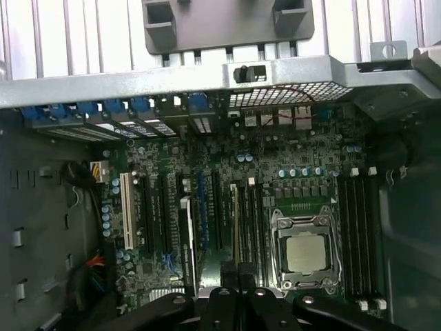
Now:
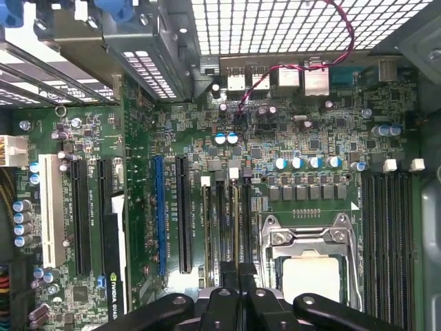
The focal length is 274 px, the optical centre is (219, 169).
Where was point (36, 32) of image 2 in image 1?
[154, 113]
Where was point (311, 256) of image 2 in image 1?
[305, 235]
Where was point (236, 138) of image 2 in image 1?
[251, 157]
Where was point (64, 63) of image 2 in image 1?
[157, 122]
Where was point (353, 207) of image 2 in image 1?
[332, 201]
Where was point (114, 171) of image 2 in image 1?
[169, 182]
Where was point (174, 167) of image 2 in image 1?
[210, 178]
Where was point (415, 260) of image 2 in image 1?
[376, 235]
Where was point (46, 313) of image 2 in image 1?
[124, 282]
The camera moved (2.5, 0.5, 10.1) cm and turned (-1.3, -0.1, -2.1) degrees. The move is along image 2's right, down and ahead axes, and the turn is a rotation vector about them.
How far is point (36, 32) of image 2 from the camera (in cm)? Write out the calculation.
Same point in image 1: (154, 113)
Lens distortion: small
With the camera's turn undone = (154, 113) rotated by (1.3, 0.1, 2.1) degrees = (156, 104)
Shift in x = 156 - 36 = 120 px
Pixels from centre = 156 - 219 = -63 px
Depth = (focal length * move right - pixels from centre * move ahead) / shift = (274 * 2.5 - (-63) * 10.1) / 120 = (685 - (-636.3)) / 120 = 1321.3 / 120 = 11.0 cm
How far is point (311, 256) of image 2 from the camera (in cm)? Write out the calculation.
Same point in image 1: (305, 235)
Lens distortion: small
With the camera's turn undone = (305, 235) rotated by (1.3, 0.1, 2.1) degrees = (303, 232)
Shift in y = 232 - 256 = -24 px
Pixels from centre = 232 - 169 = 63 px
Depth = (focal length * move down - pixels from centre * move ahead) / shift = (274 * 0.5 - 63 * 10.1) / (-24) = (137 - 636.3) / (-24) = -499.3 / (-24) = 20.8 cm
